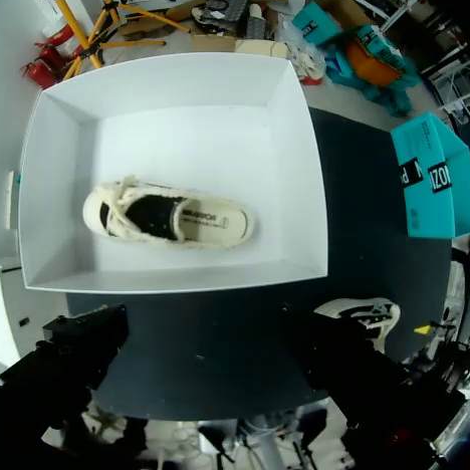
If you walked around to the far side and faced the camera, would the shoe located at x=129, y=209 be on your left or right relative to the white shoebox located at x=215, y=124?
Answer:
right
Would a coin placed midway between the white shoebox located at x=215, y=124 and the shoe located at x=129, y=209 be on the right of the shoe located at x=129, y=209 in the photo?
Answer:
yes
